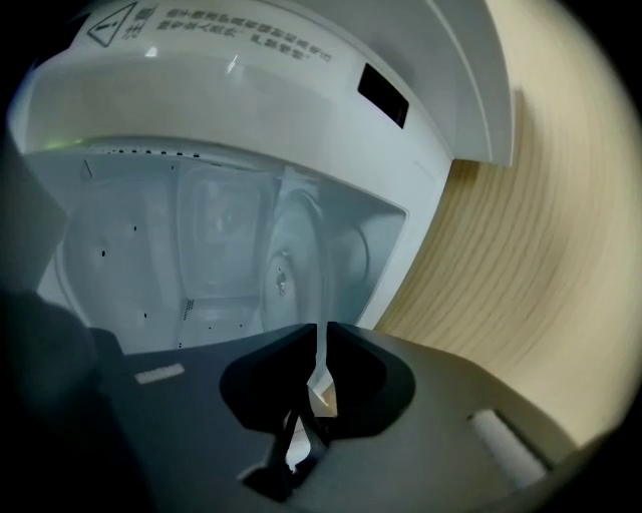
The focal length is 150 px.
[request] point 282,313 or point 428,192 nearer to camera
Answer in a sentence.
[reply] Of point 282,313 and point 428,192, nearest the camera position is point 428,192.
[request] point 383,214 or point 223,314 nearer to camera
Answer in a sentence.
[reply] Of point 383,214 and point 223,314, nearest the camera position is point 383,214.
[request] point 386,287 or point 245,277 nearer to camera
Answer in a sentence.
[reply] Of point 386,287 and point 245,277, nearest the camera position is point 386,287.
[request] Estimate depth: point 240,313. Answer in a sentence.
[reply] From where the picture was taken, point 240,313 is about 0.308 m away.
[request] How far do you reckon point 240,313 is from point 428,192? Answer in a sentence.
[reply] The distance from point 240,313 to point 428,192 is 0.379 m.
